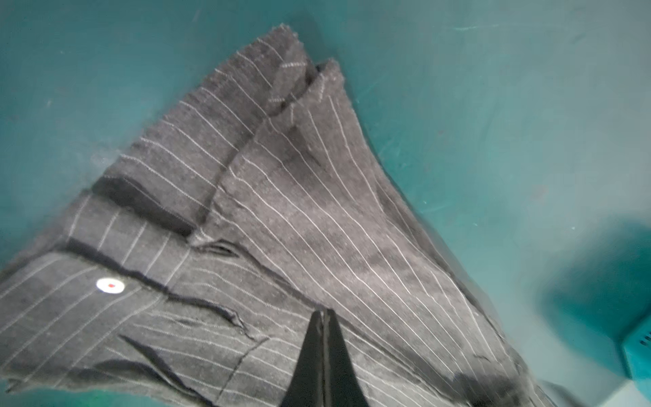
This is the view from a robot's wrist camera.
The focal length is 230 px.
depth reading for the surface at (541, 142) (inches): 7.2
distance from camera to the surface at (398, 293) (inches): 7.2
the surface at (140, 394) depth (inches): 6.2
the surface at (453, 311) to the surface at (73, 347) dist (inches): 10.9
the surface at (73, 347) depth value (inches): 5.0
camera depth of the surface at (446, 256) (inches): 7.9
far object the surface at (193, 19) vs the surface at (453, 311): surface at (453, 311)
